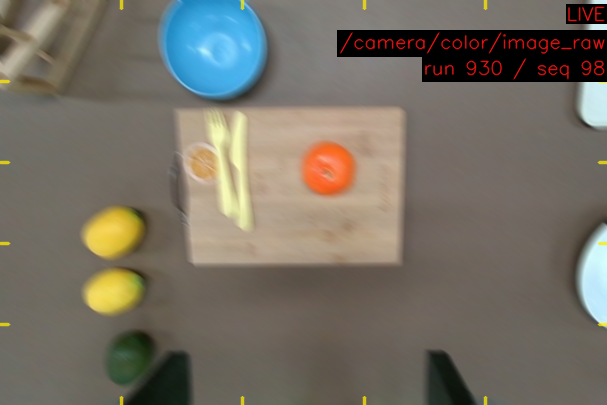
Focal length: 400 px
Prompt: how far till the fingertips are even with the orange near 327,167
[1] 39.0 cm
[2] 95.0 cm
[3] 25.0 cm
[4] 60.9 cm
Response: 1

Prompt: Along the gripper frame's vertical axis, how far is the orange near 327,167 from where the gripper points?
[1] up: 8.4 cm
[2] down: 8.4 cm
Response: 1

